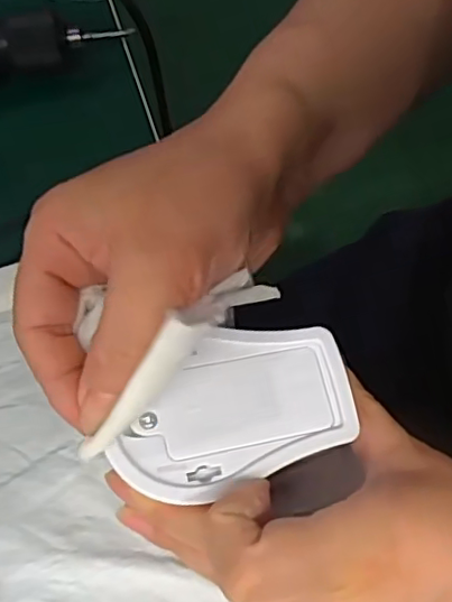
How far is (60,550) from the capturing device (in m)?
0.259

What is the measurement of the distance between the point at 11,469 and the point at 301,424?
0.126 metres

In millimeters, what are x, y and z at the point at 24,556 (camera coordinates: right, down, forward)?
(-77, 98, 258)

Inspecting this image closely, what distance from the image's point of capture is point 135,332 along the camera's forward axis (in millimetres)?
211

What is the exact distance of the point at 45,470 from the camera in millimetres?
278

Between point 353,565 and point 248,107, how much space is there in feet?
0.508

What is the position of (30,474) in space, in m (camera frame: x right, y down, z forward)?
(-0.080, 0.072, 0.277)

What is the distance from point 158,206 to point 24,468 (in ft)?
0.442

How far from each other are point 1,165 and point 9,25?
74 millimetres

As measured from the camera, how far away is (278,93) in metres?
0.235

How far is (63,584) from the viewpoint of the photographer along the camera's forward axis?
0.837 ft

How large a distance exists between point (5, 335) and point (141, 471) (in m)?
0.118

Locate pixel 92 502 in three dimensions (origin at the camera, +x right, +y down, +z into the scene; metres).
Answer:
(-0.054, 0.082, 0.272)

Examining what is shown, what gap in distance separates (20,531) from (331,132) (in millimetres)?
197

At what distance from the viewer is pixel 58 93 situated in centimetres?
37.4

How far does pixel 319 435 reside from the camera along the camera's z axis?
235 mm

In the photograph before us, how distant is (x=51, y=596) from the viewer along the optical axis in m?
0.254

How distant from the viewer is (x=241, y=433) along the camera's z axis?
0.234 metres
